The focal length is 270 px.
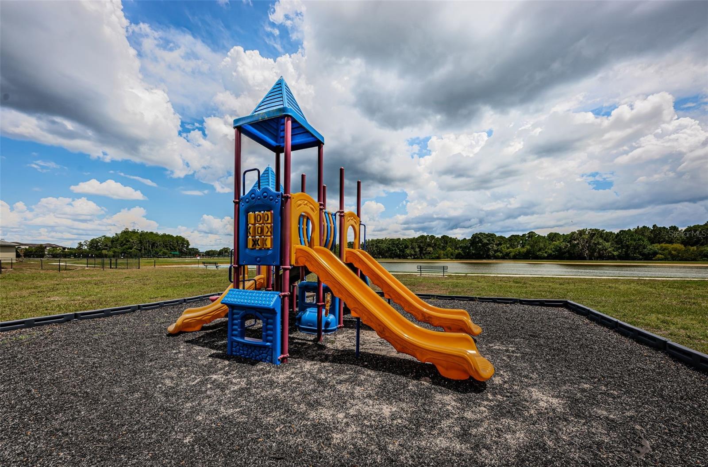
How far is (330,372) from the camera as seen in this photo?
4.83 m

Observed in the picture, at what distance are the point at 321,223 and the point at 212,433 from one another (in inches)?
184

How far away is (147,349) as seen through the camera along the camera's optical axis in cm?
581

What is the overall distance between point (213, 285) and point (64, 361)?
11.2 m

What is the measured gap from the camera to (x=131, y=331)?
6.96m

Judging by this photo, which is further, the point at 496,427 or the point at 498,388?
the point at 498,388

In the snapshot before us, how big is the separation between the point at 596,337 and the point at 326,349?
21.6ft

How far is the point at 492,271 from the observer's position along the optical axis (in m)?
29.1

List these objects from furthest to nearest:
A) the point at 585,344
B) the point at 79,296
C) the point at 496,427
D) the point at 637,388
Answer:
the point at 79,296, the point at 585,344, the point at 637,388, the point at 496,427

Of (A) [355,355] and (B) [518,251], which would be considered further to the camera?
(B) [518,251]

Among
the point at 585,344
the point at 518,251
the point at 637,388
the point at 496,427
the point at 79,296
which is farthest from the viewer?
the point at 518,251

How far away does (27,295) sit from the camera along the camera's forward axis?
1197 centimetres

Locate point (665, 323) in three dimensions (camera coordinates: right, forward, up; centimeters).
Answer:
(863, 753, -251)

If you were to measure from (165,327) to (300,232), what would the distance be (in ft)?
15.7

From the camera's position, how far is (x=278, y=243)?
580cm

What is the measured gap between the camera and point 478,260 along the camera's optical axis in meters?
69.8

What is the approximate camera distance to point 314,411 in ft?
11.8

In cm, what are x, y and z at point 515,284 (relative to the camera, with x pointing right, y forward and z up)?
(980, 1650, -311)

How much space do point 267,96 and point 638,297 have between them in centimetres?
1647

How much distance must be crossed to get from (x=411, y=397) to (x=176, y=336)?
6.00 m

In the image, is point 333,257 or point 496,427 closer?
point 496,427

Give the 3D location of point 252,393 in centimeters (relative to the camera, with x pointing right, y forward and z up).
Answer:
(-153, 408, -241)

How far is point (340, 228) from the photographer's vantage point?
777 cm
